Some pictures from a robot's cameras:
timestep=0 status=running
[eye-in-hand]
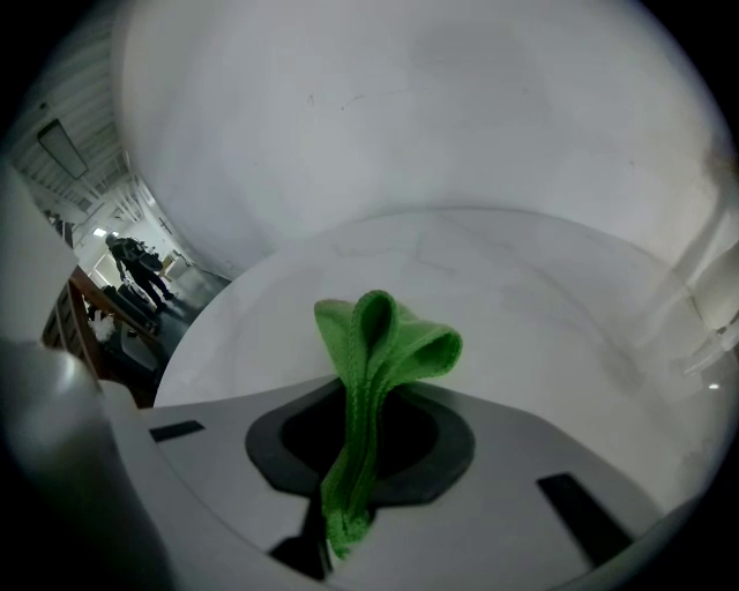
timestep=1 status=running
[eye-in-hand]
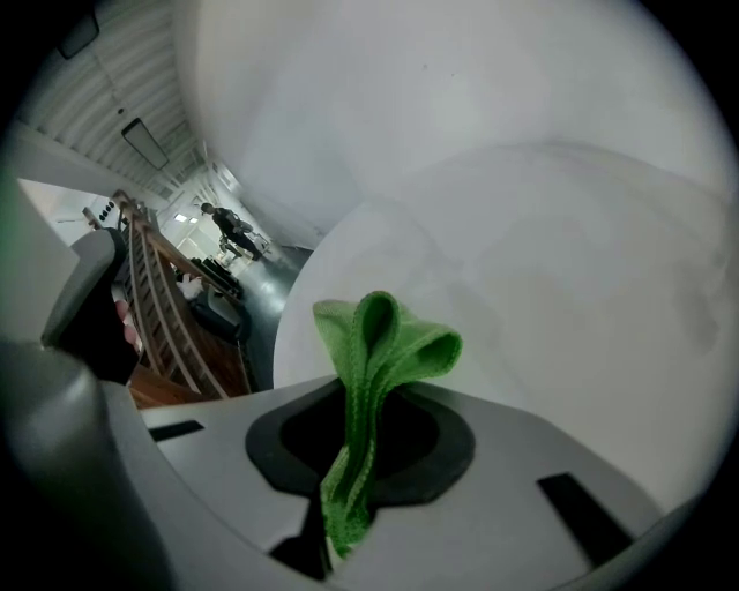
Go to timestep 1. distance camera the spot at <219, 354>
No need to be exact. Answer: 121 centimeters.
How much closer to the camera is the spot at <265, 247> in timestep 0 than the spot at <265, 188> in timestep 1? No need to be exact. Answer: 72 centimeters.
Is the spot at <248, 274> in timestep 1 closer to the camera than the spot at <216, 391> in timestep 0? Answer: Nope.
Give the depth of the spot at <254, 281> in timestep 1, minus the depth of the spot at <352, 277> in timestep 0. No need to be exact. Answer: 245 centimeters.
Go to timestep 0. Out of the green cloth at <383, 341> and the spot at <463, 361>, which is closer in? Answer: The green cloth at <383, 341>.
